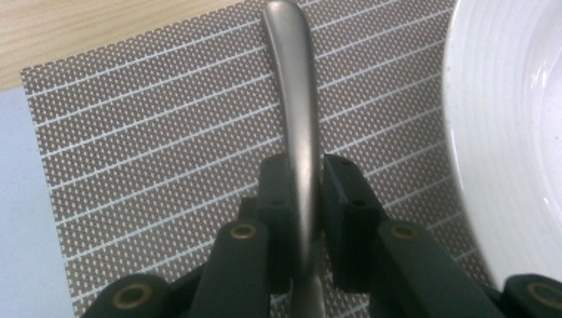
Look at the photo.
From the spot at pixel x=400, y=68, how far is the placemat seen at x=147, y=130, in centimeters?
Approximately 10 centimeters.
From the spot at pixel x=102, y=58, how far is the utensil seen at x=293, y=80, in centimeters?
Approximately 8 centimeters.
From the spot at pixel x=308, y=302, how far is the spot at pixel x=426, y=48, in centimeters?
Approximately 11 centimeters.
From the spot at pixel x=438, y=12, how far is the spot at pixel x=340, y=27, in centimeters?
Approximately 4 centimeters.
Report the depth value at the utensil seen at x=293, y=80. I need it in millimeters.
Approximately 107 millimeters.
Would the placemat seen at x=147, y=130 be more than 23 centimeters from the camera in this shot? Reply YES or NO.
NO.
